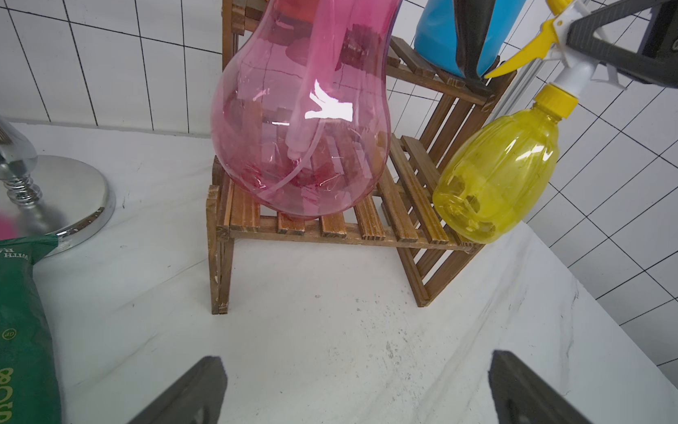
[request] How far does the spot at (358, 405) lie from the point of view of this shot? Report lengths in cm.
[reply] around 30.1 cm
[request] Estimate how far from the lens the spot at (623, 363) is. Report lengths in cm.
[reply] around 47.9 cm
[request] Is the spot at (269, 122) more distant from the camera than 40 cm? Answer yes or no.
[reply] no
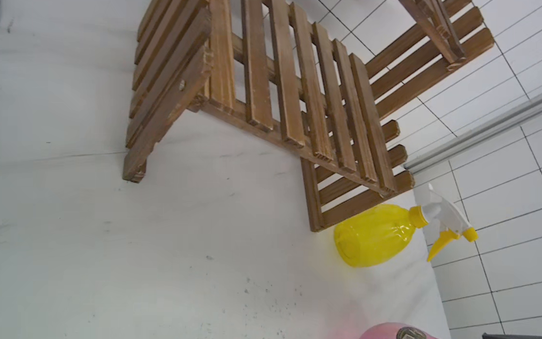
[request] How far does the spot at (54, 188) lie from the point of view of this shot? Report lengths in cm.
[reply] around 28.3 cm
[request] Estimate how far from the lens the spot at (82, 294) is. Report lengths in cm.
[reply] around 26.2 cm
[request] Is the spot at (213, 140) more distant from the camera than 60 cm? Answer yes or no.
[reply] no
